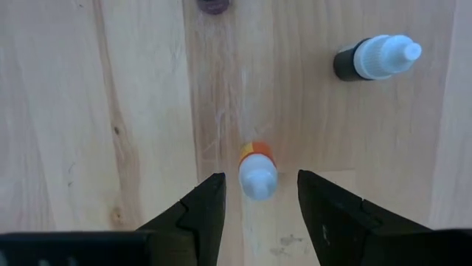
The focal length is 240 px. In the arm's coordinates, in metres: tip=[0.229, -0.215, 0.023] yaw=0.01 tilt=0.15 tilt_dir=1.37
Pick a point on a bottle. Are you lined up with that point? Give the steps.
Bottle: pixel (257, 170)
Spot straight below the gripper: (260, 177)
Offset right in the picture: about -0.003 m
Offset up in the picture: about 0.006 m
Picture right, in the arm's axes = (cos(yaw), sin(yaw)) = (cos(0.01), sin(0.01)) = (1.000, 0.010)
Picture up, in the arm's axes = (-sin(yaw), cos(yaw)) = (-0.010, 1.000)
Move = offset right * picture right + offset up * picture up = -0.003 * (1.000, 0.010) + 0.006 * (-0.010, 1.000) = (-0.003, 0.006) m
New position = tip + move = (0.229, -0.215) + (-0.003, 0.006) = (0.226, -0.209) m
Distance to move = sqrt((-0.003)^2 + 0.006^2) = 0.007 m
Lined up (within 0.02 m)? 0.007 < 0.02, so yes
